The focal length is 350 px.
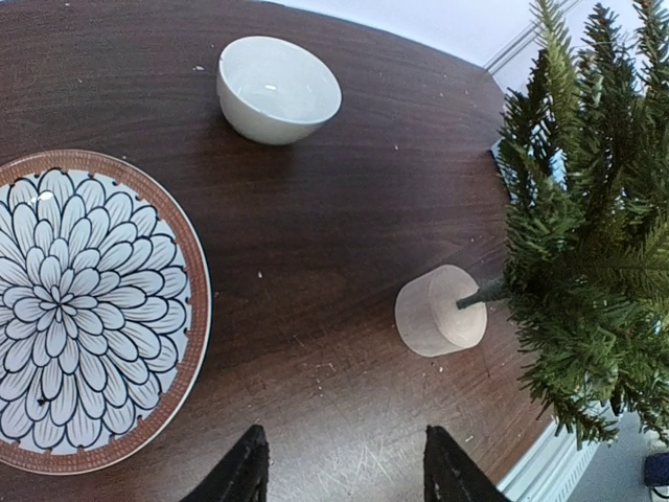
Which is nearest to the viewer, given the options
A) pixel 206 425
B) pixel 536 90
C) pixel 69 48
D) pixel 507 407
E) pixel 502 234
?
pixel 536 90

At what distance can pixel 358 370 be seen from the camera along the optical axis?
0.281 metres

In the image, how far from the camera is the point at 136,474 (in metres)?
0.171

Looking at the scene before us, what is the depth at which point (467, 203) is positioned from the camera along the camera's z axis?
0.457 meters

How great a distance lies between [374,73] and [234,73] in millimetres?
260

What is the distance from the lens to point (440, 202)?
423mm

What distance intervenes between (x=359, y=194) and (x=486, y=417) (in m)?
0.276

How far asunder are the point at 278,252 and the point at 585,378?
0.235 metres

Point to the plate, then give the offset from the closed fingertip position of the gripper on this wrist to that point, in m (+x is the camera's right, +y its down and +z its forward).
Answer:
(197,314), offset (-0.092, -0.021, 0.110)

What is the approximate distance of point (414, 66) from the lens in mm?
550

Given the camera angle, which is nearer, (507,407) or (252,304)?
(252,304)

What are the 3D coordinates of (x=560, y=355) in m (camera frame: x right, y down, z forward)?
(0.102, 0.044, 0.140)

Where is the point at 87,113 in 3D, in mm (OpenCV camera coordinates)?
(-227, -131, 235)

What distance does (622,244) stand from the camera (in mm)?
135

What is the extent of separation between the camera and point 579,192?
0.152 m

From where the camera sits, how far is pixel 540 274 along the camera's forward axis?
0.593ft

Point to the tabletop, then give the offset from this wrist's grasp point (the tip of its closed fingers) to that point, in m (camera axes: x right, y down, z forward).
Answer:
(344, 209), offset (0.000, -0.104, 0.246)

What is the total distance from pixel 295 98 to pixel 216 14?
201mm

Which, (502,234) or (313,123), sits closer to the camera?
(313,123)
